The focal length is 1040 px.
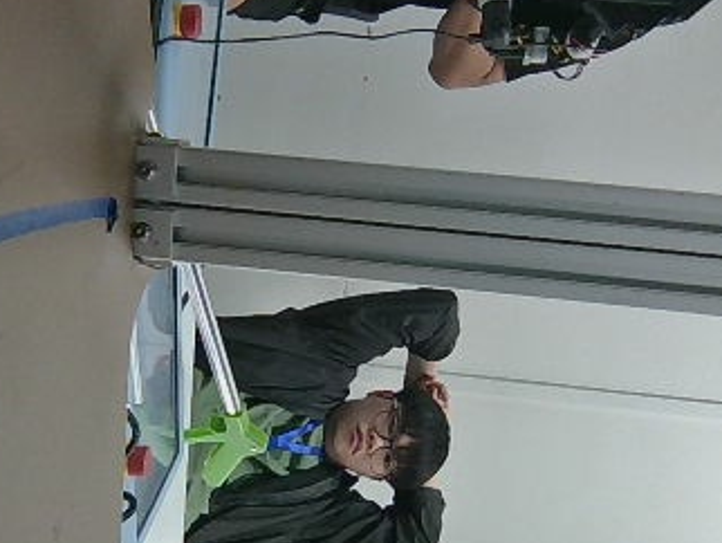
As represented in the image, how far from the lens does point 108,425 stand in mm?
555

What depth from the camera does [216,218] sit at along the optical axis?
54.9 cm

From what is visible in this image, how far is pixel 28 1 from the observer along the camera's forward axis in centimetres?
39.9

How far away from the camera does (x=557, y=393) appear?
254.2cm

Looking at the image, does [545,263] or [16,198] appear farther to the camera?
[545,263]

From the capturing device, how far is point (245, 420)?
1114mm

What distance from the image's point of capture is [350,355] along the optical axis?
79.70 inches

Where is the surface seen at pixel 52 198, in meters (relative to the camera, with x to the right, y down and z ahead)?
(-0.133, -0.031, 0.442)

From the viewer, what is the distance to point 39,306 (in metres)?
0.435

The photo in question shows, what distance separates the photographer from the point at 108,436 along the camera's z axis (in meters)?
0.557

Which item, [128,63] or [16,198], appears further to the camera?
[128,63]

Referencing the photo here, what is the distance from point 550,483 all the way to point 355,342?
82.4 cm

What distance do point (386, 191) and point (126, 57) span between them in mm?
149

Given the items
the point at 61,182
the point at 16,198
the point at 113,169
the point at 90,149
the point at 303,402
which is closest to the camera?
the point at 16,198

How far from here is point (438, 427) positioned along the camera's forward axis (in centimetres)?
205.1

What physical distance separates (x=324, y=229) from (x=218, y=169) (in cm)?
6.4

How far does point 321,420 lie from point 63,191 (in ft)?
5.123

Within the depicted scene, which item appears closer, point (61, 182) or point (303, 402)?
point (61, 182)

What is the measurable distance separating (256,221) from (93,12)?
0.134m

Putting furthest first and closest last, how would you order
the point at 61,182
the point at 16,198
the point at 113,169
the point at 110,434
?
the point at 110,434, the point at 113,169, the point at 61,182, the point at 16,198

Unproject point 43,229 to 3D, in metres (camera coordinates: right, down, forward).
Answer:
(-0.134, -0.018, 0.434)

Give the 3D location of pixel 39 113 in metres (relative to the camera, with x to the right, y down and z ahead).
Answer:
(-0.130, -0.064, 0.417)

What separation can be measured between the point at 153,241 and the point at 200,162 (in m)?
0.049
